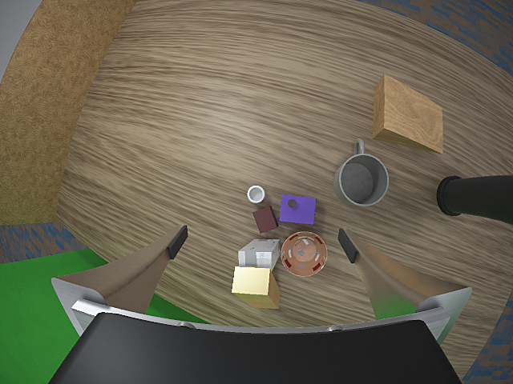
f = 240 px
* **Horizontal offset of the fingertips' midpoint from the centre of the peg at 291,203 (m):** 0.011 m
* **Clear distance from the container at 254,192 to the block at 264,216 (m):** 0.015 m
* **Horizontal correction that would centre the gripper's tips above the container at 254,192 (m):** 0.084 m
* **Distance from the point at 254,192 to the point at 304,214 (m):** 0.118 m
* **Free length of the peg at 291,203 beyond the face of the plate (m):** 0.007 m
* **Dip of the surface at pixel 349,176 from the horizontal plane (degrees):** 0°
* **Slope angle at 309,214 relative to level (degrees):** 0°
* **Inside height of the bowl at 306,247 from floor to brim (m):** 0.037 m
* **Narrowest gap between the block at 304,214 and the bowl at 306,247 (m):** 0.017 m
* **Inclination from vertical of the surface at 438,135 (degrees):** 65°
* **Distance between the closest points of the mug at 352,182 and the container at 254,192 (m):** 0.142 m
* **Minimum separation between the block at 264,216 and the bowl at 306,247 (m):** 0.031 m
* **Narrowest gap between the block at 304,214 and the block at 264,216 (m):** 0.008 m
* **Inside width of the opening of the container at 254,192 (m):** 0.028 m
